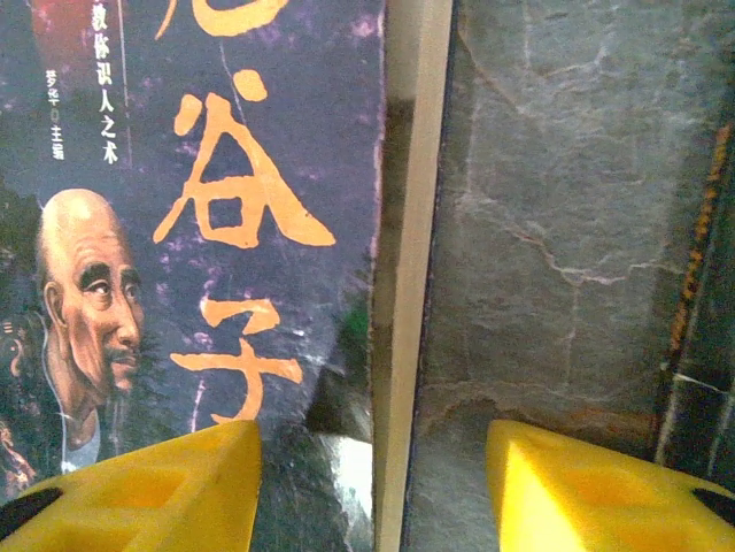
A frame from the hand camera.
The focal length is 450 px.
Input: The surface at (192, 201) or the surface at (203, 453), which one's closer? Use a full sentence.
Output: Of the surface at (203, 453) and the surface at (192, 201), the lower depth value goes to the surface at (203, 453).
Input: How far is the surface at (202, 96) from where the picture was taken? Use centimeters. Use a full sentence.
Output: The surface at (202, 96) has a depth from the camera of 9.9 centimeters.
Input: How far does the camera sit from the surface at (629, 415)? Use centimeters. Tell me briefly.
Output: The surface at (629, 415) is at a depth of 8.6 centimeters.
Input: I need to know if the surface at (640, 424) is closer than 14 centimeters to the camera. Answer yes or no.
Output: Yes.
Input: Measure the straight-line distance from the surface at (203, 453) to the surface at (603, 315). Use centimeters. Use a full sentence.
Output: From the surface at (203, 453) to the surface at (603, 315) it is 7.6 centimeters.
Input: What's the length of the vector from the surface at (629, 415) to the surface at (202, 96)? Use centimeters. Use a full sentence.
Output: From the surface at (629, 415) to the surface at (202, 96) it is 11.1 centimeters.
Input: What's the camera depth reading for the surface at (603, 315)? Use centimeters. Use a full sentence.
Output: The surface at (603, 315) has a depth from the camera of 8.5 centimeters.
